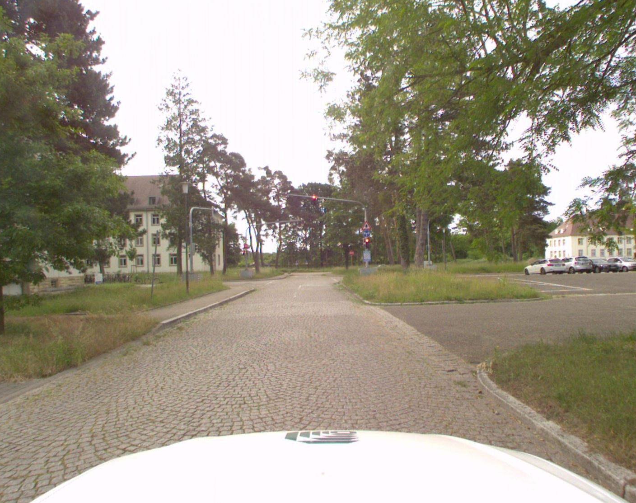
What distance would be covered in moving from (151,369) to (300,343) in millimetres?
2707

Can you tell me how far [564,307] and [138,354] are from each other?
11.7 meters

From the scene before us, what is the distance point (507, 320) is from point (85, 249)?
32.5 ft

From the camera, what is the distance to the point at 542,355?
5856 mm

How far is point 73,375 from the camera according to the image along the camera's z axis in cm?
670

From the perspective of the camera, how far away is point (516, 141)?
220 inches

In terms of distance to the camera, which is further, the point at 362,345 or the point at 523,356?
the point at 362,345

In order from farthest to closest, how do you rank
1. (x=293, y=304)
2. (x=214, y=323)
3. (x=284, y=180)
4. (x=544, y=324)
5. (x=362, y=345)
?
(x=284, y=180) → (x=293, y=304) → (x=214, y=323) → (x=544, y=324) → (x=362, y=345)

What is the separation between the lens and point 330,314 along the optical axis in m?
13.1

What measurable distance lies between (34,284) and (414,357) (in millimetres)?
7746

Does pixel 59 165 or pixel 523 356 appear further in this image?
pixel 59 165

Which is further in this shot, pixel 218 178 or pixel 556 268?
pixel 218 178

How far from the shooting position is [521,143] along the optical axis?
549 cm

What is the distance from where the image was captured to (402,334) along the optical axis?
967 cm

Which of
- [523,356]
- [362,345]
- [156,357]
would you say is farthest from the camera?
[362,345]

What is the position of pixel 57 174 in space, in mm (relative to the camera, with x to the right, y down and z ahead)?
(-5832, -1699, 9814)

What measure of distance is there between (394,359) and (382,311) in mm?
7514

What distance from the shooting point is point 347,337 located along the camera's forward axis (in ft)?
29.7

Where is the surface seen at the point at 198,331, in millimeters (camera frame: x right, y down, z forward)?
(-2900, 1910, 10531)

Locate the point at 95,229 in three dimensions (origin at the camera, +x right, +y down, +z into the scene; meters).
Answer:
(-5.76, -0.54, 11.31)

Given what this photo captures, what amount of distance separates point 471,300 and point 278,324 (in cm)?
861

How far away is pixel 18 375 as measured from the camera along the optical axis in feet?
21.9

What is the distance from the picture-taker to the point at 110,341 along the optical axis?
8.82m
